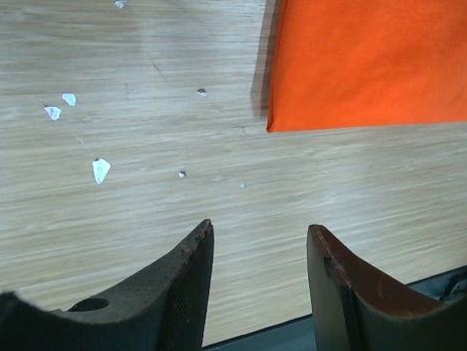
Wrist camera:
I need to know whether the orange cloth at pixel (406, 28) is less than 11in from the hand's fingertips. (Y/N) Y
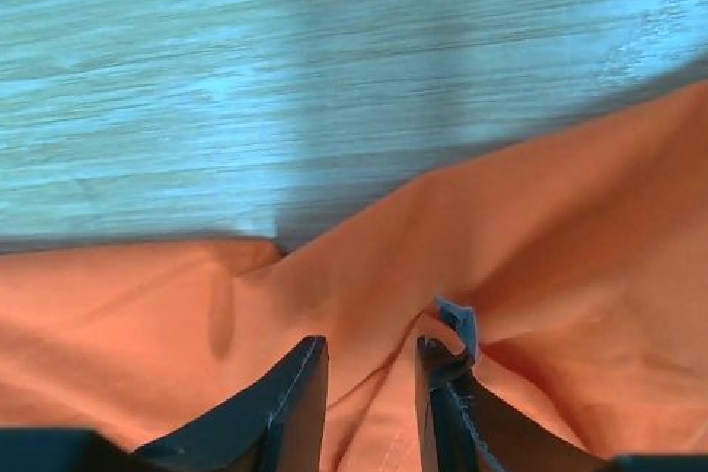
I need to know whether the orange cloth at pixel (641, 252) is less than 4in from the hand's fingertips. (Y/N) Y
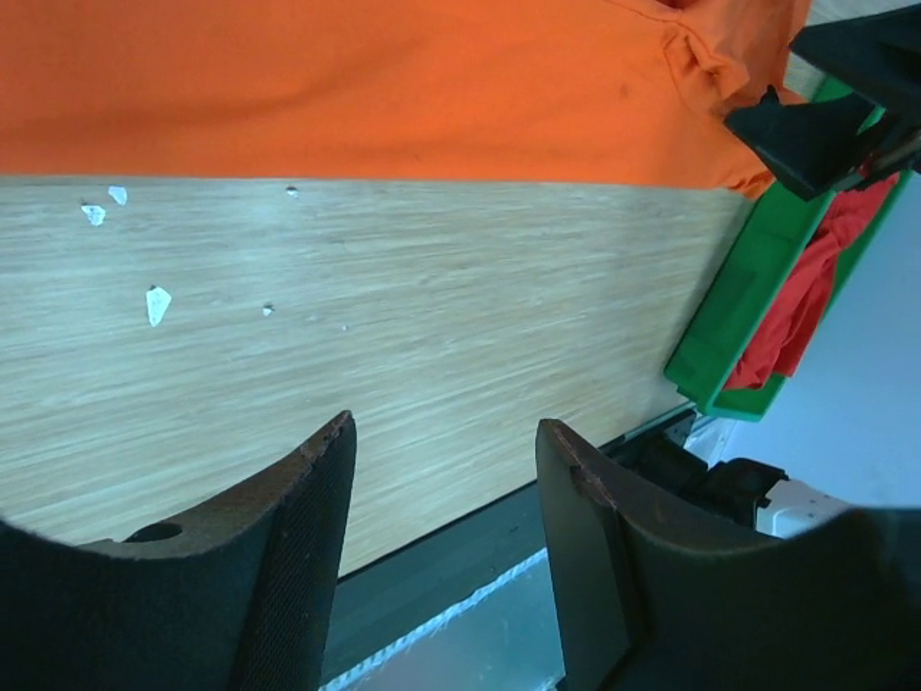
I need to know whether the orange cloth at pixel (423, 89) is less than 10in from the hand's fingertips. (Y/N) Y
